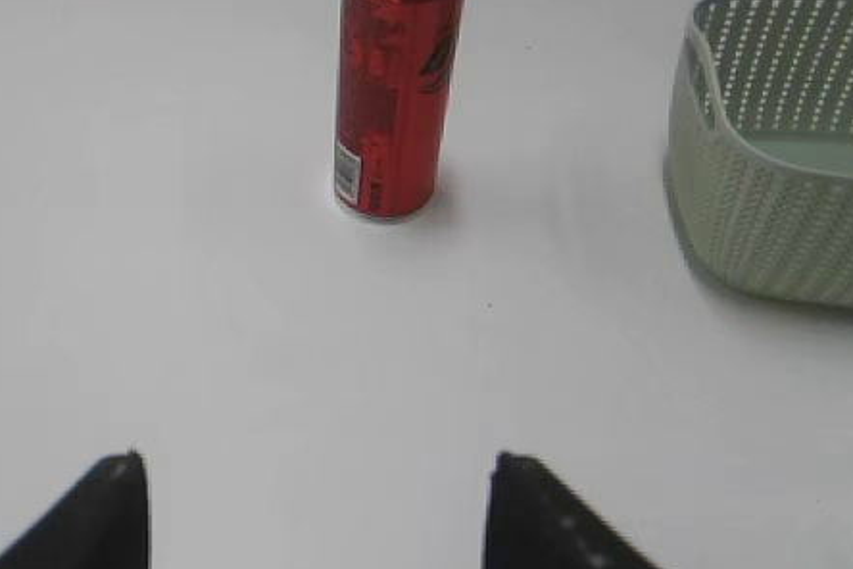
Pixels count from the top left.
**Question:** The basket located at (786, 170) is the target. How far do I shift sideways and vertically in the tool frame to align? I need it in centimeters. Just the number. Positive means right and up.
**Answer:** +20.9, -3.0

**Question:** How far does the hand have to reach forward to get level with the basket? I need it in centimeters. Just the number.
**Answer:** 30.5

